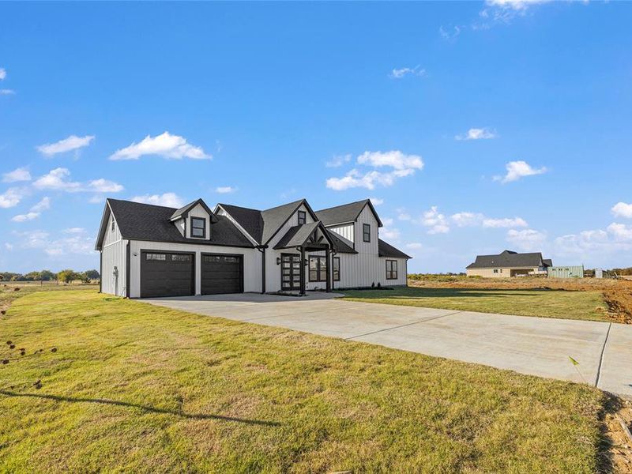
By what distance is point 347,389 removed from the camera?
177 inches

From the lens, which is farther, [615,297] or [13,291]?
[13,291]

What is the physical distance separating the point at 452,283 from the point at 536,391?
41496 mm

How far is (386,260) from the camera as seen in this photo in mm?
31814

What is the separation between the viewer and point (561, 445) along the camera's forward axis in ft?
10.8

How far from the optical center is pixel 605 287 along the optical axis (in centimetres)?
3160

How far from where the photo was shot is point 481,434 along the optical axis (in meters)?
3.46

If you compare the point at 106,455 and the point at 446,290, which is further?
the point at 446,290

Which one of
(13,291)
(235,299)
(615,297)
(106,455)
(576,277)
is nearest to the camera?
(106,455)

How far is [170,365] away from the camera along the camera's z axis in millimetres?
5424

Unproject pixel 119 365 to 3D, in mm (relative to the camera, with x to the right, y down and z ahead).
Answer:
(-3227, 2111, 5450)

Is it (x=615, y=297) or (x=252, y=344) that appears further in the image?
(x=615, y=297)

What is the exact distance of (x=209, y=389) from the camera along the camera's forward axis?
4451 mm

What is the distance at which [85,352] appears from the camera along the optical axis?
247 inches

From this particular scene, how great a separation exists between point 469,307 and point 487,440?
11.0 metres

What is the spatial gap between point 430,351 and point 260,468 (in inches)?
172

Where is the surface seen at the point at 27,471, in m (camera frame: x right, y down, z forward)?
(-2.53, 2.05, 2.87)

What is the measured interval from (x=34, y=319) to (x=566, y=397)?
13.3 m

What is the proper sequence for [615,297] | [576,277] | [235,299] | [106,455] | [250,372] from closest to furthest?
[106,455] < [250,372] < [235,299] < [615,297] < [576,277]

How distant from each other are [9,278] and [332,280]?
21.8 meters

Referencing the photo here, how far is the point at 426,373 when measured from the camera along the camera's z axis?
513 cm

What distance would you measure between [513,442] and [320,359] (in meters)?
3.04

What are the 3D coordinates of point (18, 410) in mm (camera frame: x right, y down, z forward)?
(-3562, 2078, 3928)
